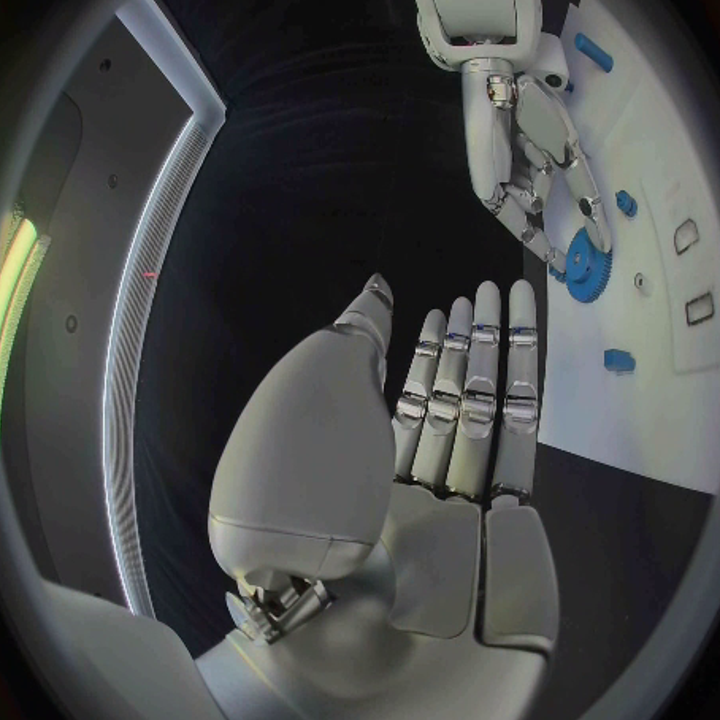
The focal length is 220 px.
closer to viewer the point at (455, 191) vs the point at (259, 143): The point at (455, 191).
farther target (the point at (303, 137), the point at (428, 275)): The point at (303, 137).
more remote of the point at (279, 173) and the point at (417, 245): The point at (279, 173).
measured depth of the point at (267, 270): 0.745 m.
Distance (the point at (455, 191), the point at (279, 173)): 0.748 m.
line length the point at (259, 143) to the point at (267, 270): 0.698 m.
